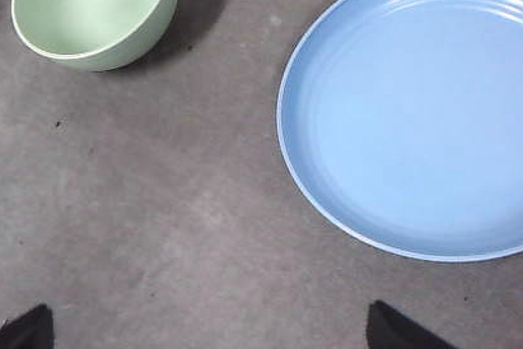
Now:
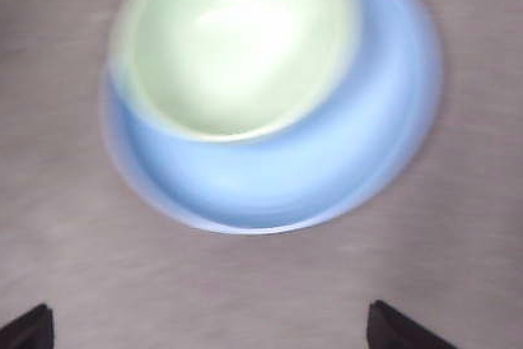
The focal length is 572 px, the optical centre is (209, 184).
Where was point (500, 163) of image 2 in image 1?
out of view
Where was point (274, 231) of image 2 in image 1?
[439, 254]
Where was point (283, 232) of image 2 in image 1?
[447, 257]
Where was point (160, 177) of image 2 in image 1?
[321, 183]
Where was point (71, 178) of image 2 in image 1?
[232, 173]
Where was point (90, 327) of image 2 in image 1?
[235, 319]
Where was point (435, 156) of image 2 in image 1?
out of view
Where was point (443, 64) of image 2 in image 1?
out of view
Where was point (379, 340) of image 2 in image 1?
on the gripper
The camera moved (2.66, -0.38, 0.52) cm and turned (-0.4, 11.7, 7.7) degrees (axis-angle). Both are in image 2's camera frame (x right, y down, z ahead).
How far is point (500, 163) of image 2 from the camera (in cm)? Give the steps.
Match in image 1: out of view, so can't triangulate
Depth by eye ≈ 34.5 cm
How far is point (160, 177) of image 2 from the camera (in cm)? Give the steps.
Match in image 1: (321, 183)
Lens distortion: small
With the camera's turn undone = (321, 183) rotated by (0.4, -11.7, -7.7) degrees = (202, 172)
Parallax in x = 202 − 160 = 42 px
Pixels from centre = 202 − 209 = -7 px
Depth = (focal length × move right − pixels from centre × move ahead) / parallax = (572 × 2.66 − (-7) × 0.52) / 42 = (1521.52 − (-3.64)) / 42 = 1525.16 / 42 = 36.3 cm
